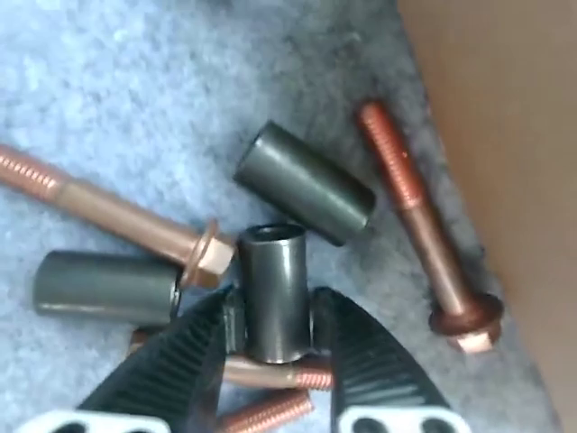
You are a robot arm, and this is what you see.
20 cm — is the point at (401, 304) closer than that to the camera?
yes
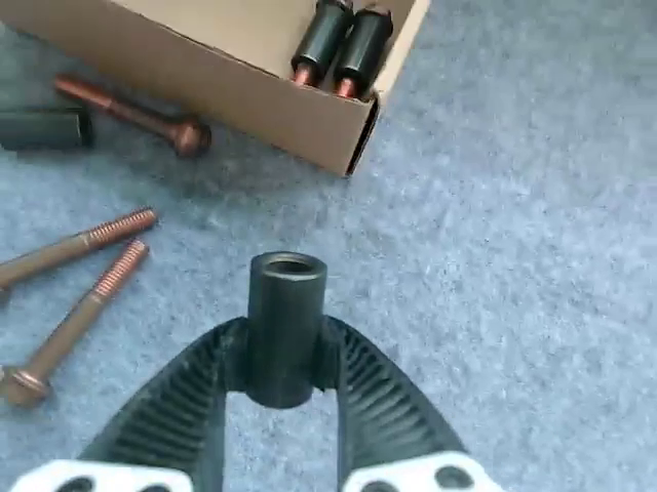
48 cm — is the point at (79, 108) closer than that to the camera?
yes
